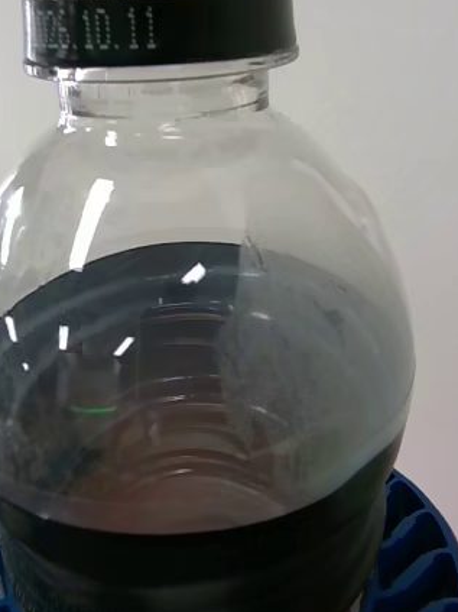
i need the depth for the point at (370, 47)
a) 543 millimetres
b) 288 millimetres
b
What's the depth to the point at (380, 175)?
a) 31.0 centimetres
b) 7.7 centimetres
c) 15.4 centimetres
a
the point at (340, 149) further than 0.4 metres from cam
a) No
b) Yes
a
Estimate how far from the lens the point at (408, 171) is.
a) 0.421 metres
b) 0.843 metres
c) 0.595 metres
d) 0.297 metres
d
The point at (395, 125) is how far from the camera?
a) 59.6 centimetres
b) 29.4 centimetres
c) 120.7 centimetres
b
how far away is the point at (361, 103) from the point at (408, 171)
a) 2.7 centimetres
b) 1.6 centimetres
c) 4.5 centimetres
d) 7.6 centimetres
c
